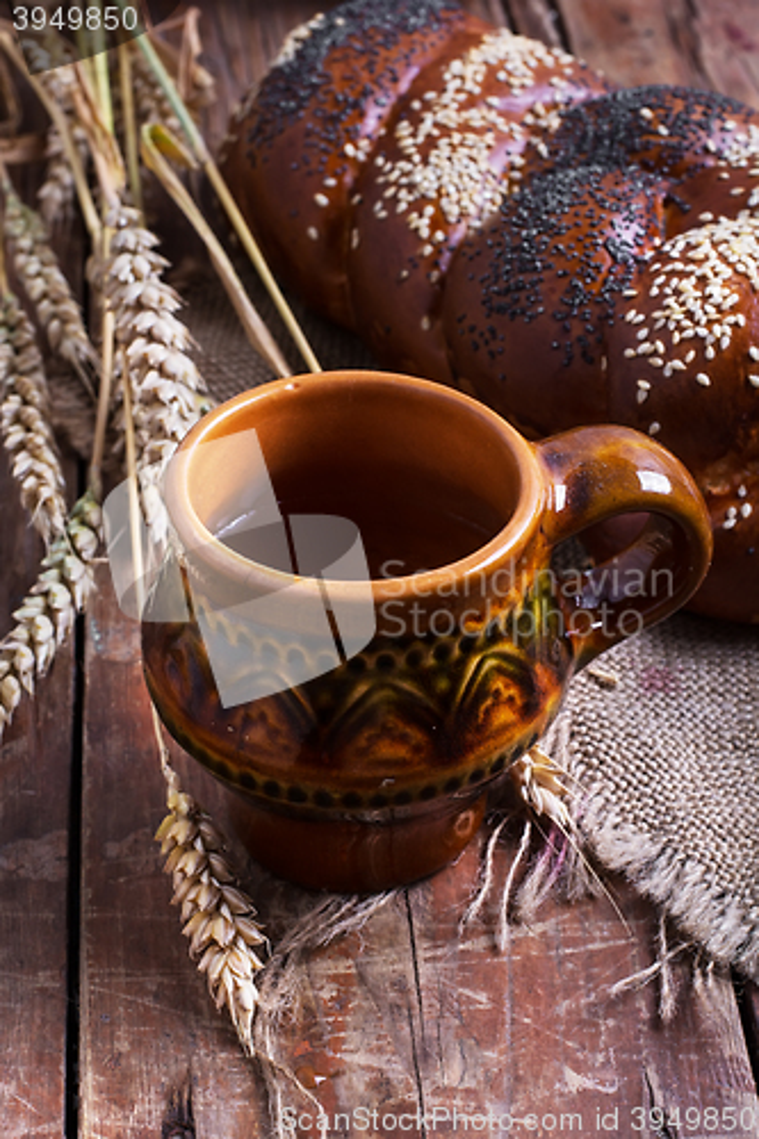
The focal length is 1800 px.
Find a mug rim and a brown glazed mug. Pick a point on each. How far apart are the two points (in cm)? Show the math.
Mug rim: pixel (356, 588), depth ≈ 37.1 cm
Brown glazed mug: pixel (393, 609), depth ≈ 37.3 cm
Offset in the image plane ≈ 0.9 cm
Depth offset = 37.3 - 37.1 = 0.2 cm
Total distance = √(offset in the image plane² + depth offset²) = √(0.9² + 0.2²) = 0.9 cm
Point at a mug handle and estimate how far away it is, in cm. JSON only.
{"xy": [641, 563], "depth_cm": 42.6}
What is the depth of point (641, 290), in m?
0.508
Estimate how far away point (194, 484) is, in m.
0.400
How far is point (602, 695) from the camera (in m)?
0.495
